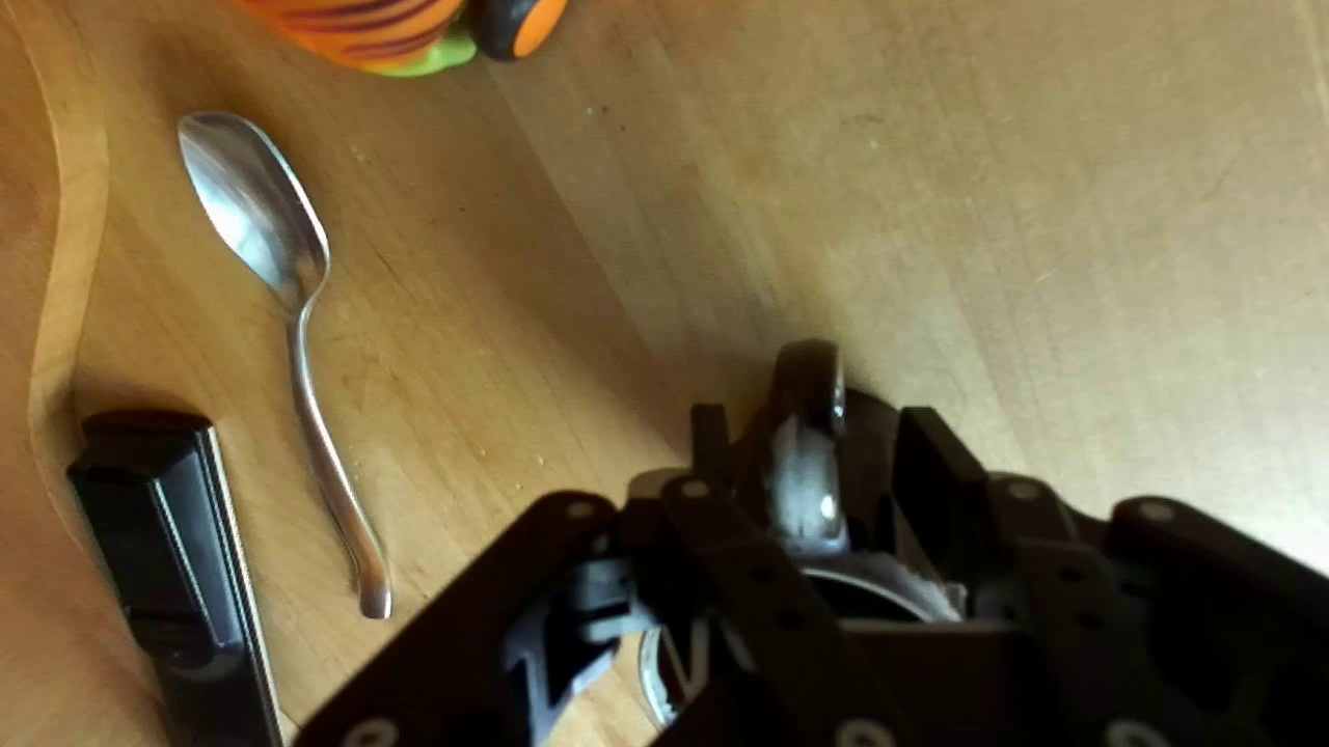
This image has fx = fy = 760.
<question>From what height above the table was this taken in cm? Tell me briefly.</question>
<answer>It's 20.9 cm up.</answer>
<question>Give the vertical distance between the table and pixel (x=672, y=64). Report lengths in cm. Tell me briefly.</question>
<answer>Its height is 0.0 cm.</answer>
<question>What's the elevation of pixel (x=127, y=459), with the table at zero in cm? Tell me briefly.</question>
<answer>Its height is 2.2 cm.</answer>
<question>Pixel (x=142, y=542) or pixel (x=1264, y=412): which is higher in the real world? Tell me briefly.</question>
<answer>It's pixel (x=142, y=542).</answer>
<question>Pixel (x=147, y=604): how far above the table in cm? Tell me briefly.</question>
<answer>Its height is 2.8 cm.</answer>
